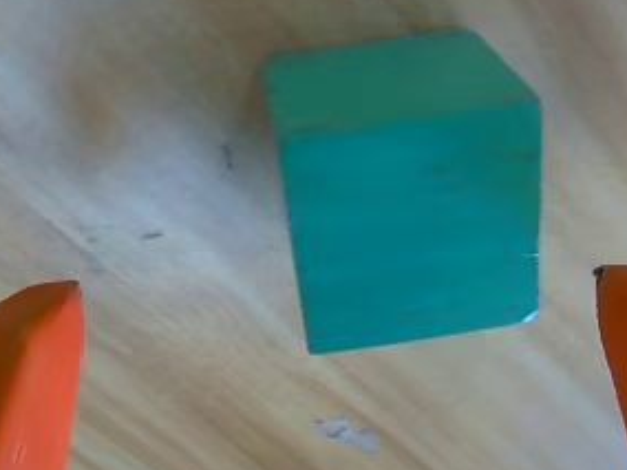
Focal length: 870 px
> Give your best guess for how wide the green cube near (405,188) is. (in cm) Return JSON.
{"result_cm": 4.0}
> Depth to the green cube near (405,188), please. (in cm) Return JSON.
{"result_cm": 13.4}
